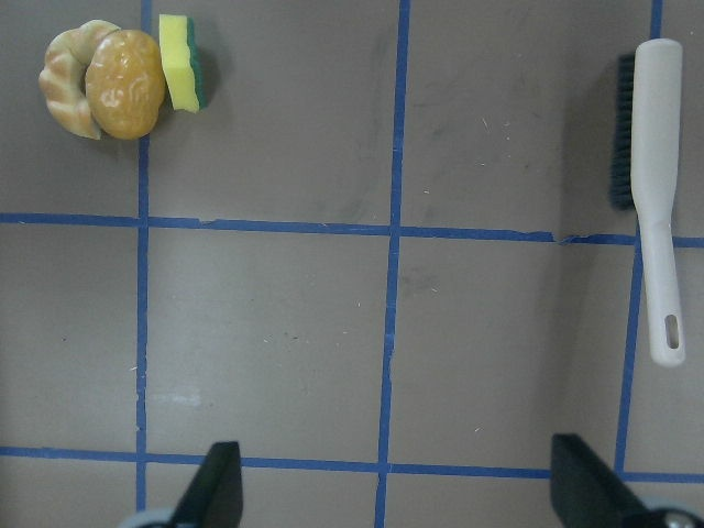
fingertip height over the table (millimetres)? 338 millimetres
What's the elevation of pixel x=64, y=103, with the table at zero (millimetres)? 31 millimetres
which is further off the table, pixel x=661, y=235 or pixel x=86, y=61 Pixel x=661, y=235
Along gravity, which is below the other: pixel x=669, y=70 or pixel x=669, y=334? Pixel x=669, y=70
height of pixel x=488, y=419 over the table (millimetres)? 0 millimetres
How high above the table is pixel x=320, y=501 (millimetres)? 0 millimetres
